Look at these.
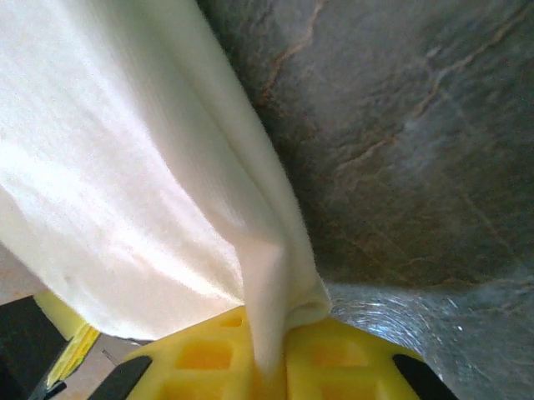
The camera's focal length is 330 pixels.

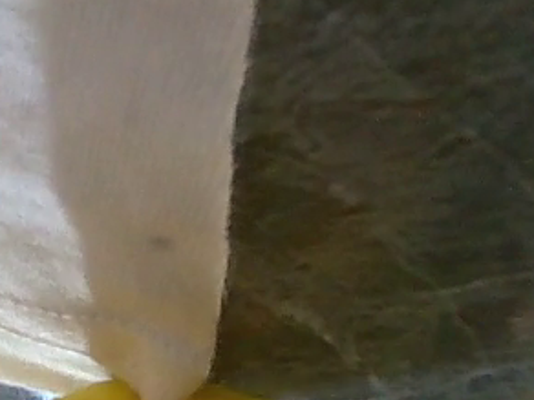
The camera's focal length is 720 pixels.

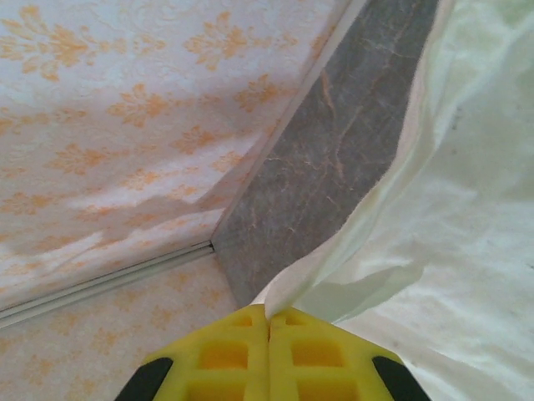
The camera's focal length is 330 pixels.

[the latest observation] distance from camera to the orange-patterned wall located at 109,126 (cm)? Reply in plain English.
Relative to the camera, the orange-patterned wall located at 109,126 sits at a depth of 30.1 cm.

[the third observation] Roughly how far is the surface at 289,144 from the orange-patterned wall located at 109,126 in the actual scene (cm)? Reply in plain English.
Between the surface at 289,144 and the orange-patterned wall located at 109,126, the distance is 19.4 cm.

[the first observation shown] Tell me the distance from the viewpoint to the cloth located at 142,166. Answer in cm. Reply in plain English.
The range from the camera to the cloth located at 142,166 is 8.1 cm.

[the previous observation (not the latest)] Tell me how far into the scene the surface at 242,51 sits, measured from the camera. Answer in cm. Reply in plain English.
The z-distance from the camera to the surface at 242,51 is 5.1 cm.

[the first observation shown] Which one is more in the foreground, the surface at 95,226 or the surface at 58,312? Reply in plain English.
Weighing the surface at 95,226 against the surface at 58,312 for camera distance, the nearer is the surface at 95,226.

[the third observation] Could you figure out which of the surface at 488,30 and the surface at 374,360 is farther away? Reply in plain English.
Of the two, the surface at 488,30 and the surface at 374,360, the farther is the surface at 488,30.

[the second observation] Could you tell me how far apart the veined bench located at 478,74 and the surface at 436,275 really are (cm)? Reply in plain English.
The 3D distance between the veined bench located at 478,74 and the surface at 436,275 comes to 2.2 cm.

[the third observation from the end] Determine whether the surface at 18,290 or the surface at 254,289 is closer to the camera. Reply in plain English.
Of the surface at 18,290 and the surface at 254,289, the one in front from the camera's view is the surface at 254,289.

